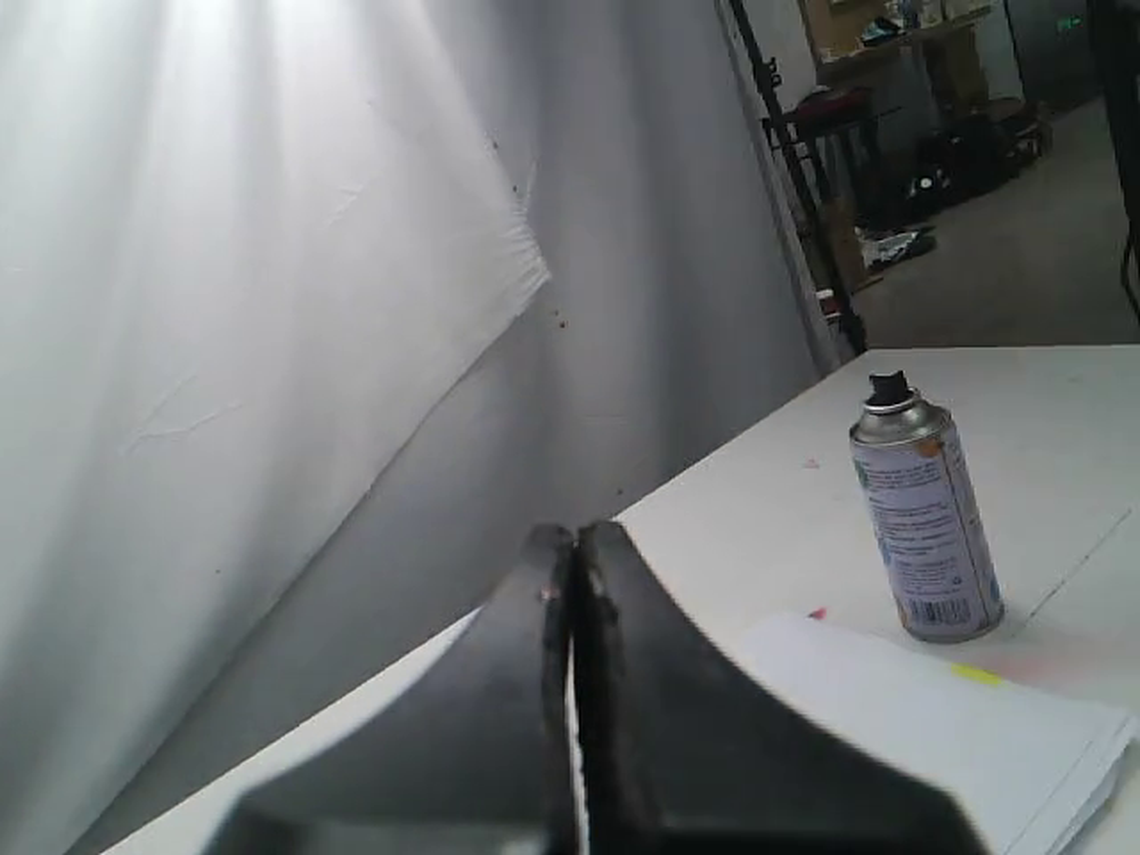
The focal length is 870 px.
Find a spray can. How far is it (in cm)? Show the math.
Position in the image: (925, 521)
Edge pixels: (884, 374), (961, 641)
Apparent span = sqrt((961 - 884)**2 + (641 - 374)**2) = 278 px
Actual span ~ 16.5 cm
Distance from the camera = focal length * actual span / apparent span = 870 * 16.5 / 278 = 51.6 cm
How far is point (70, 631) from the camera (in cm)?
81.2
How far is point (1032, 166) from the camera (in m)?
5.21
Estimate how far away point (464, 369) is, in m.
1.03
